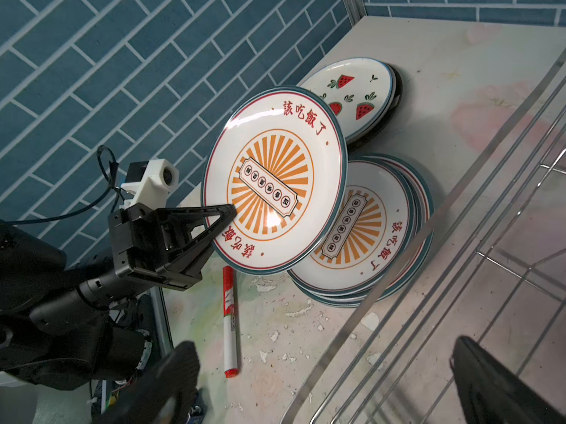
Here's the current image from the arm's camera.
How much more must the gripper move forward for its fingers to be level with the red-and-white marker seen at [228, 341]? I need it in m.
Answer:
0.170
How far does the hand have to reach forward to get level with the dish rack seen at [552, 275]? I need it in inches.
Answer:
4.8
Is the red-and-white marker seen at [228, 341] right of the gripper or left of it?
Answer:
left
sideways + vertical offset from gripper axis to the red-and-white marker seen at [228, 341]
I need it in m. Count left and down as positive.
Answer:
0.120, 0.219
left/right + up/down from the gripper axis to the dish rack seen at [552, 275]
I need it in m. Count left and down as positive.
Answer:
-0.214, 0.074
